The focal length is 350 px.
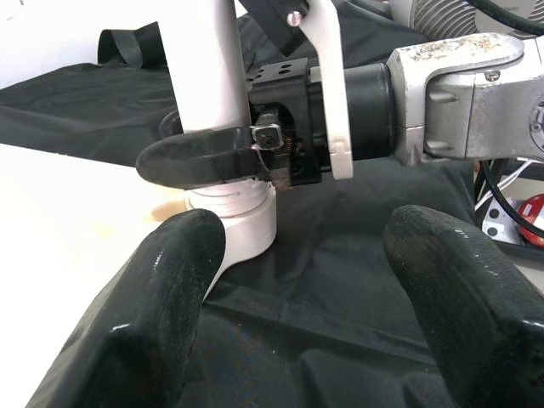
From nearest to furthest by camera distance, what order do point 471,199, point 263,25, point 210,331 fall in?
1. point 263,25
2. point 210,331
3. point 471,199

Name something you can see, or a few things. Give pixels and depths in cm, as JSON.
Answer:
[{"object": "leg", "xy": [213, 84], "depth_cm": 14.6}]

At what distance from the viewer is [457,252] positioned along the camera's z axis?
6.8cm

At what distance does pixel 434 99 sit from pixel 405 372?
0.397 ft

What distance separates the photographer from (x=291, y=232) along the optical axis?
23.0 cm

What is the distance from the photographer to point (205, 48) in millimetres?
139

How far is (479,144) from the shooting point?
0.474 feet

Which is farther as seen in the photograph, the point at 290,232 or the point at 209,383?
the point at 290,232

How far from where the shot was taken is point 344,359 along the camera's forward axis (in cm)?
16.3

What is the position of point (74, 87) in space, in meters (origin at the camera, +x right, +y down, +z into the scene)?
(-0.275, -0.160, 0.471)

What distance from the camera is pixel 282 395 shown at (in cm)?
15.3

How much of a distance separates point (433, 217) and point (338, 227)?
0.493 ft

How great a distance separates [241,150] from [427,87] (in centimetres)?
8.1

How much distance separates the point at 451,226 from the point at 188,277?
5.7 centimetres

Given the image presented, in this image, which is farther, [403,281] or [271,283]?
[271,283]

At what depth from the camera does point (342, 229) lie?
229mm

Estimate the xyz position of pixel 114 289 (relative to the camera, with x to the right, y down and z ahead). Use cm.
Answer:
(-2.8, 1.5, 6.1)

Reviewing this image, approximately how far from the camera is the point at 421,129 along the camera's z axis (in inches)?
5.84
